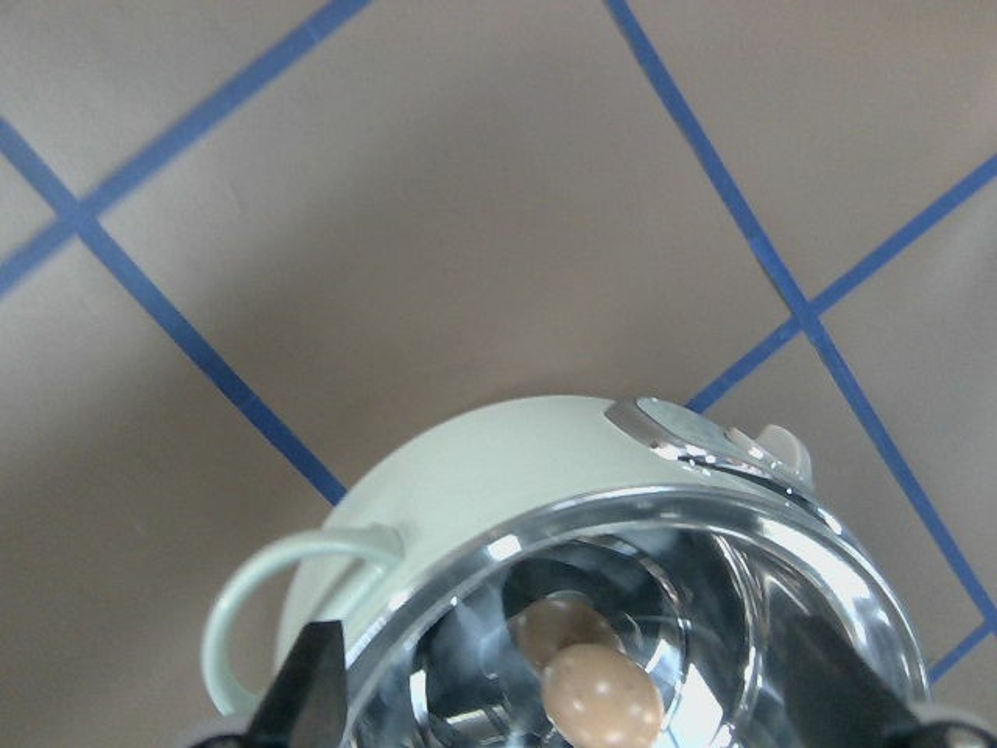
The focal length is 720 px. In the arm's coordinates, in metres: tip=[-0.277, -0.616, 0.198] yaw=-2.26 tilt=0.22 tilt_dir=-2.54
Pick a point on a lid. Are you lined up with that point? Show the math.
Lid: at (620, 616)
Where the gripper would land: (491, 517)
Offset right in the picture ≈ 0.075 m
Offset up in the picture ≈ -0.080 m
Picture right, in the arm's axes = (cos(yaw), sin(yaw)) = (cos(-2.26), sin(-2.26)) = (-0.636, -0.772)
Picture up, in the arm's axes = (-sin(yaw), cos(yaw)) = (0.772, -0.636)
Move = offset right × picture right + offset up × picture up = 0.075 × (-0.636, -0.772) + (-0.080) × (0.772, -0.636) = (-0.109, -0.007) m
New position = tip + move = (-0.277, -0.616) + (-0.109, -0.007) = (-0.386, -0.623) m
Distance to move = √((-0.109)² + (-0.007)²) = 0.109 m
Lined up (within 0.02 m)? 0.109 ≥ 0.02, so no
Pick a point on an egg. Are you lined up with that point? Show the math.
Egg: at (600, 697)
Where the gripper would land: (491, 517)
Offset right in the picture ≈ 0.047 m
Offset up in the picture ≈ -0.085 m
Picture right, in the arm's axes = (cos(yaw), sin(yaw)) = (cos(-2.26), sin(-2.26)) = (-0.636, -0.772)
Picture up, in the arm's axes = (-sin(yaw), cos(yaw)) = (0.772, -0.636)
Move = offset right × picture right + offset up × picture up = 0.047 × (-0.636, -0.772) + (-0.085) × (0.772, -0.636) = (-0.096, 0.018) m
New position = tip + move = (-0.277, -0.616) + (-0.096, 0.018) = (-0.373, -0.598) m
Distance to move = √((-0.096)² + 0.018²) = 0.098 m
Lined up (within 0.02 m)? 0.098 ≥ 0.02, so no
